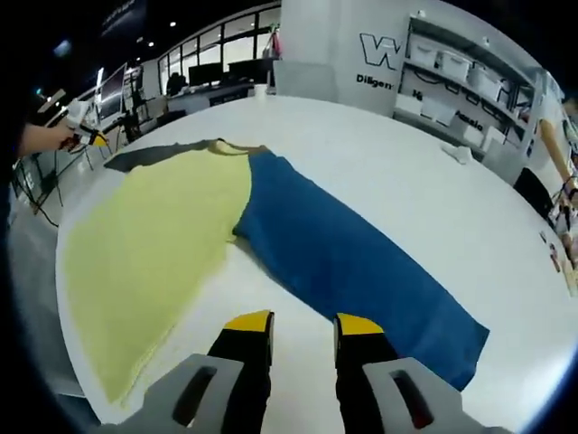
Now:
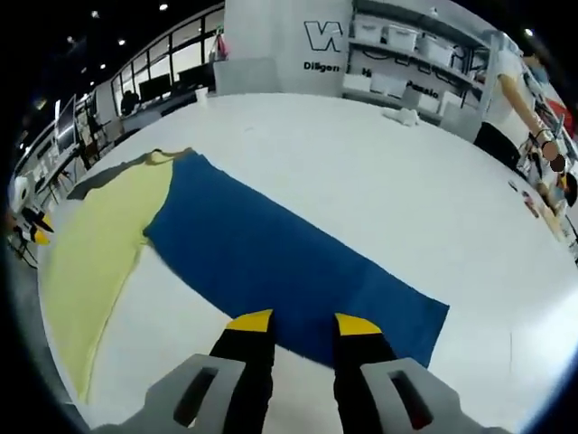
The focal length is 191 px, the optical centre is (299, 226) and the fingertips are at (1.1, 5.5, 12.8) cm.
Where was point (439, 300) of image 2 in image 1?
[482, 324]
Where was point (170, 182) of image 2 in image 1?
[250, 178]
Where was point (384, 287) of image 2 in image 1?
[449, 312]
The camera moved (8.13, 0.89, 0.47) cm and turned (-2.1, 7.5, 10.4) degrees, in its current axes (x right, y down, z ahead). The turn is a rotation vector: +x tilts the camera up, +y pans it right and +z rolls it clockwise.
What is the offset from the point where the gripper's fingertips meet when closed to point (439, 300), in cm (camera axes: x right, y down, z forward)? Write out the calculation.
Same point in image 1: (482, 324)
Lens distortion: too large to triangulate
Estimated depth ≈ 13.3 cm
Right of the camera ≈ 13.0 cm
Down from the camera ≈ 6.9 cm
From the fingertips = (right, down, depth) - fingertips = (13.0, 6.9, 13.3) - (1.1, 5.5, 12.8) = (11.9, 1.4, 0.5) cm
Between the fingers? no
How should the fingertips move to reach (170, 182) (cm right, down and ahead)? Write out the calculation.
Same point in image 1: (250, 178)
Lens distortion: too large to triangulate
Estimated depth ≈ 24.0 cm
Right of the camera ≈ -19.9 cm
Down from the camera ≈ -6.8 cm
From the fingertips = (right, down, depth) - fingertips = (-19.9, -6.8, 24.0) - (1.1, 5.5, 12.8) = (-21.0, -12.3, 11.2) cm
Between the fingers? no
